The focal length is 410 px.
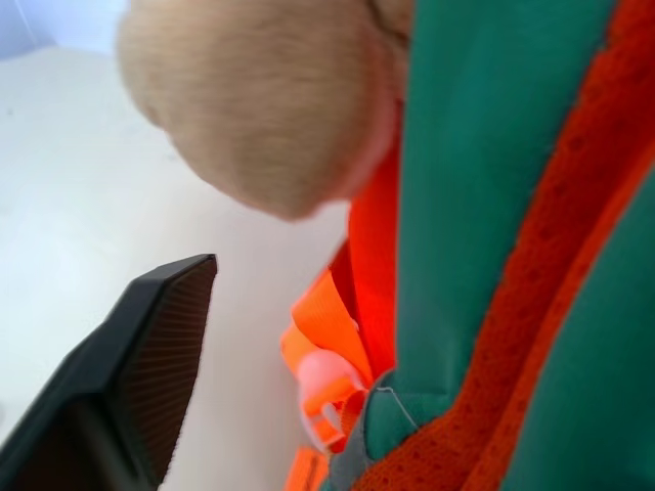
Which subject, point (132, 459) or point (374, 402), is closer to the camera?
point (132, 459)

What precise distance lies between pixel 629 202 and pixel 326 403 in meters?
0.131

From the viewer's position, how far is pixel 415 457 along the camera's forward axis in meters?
0.069

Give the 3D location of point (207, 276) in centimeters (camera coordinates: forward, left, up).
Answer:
(9.2, 2.6, -0.7)

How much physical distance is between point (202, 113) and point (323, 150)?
27mm

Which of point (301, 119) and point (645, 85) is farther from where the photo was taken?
point (301, 119)

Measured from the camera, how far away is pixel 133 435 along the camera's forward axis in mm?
61

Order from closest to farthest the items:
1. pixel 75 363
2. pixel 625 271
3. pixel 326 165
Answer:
pixel 625 271 → pixel 75 363 → pixel 326 165

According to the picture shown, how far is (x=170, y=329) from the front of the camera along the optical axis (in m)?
0.072

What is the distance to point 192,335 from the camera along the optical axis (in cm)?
8.3

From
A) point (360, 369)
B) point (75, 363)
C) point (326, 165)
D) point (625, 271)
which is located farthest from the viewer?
point (360, 369)

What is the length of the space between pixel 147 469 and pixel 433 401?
50 millimetres

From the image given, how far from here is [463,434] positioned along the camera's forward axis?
66 mm

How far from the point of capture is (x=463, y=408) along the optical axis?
0.066 m

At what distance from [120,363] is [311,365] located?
0.120 m

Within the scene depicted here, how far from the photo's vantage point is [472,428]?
65 mm

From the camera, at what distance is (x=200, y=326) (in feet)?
0.288

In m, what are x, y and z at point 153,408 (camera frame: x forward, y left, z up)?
(0.065, 0.028, -0.027)

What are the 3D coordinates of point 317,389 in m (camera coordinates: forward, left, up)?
(0.159, 0.002, -0.057)

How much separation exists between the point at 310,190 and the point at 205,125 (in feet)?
0.086

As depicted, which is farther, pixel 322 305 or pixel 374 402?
pixel 322 305

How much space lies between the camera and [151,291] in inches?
2.84

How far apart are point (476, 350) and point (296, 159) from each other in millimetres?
50
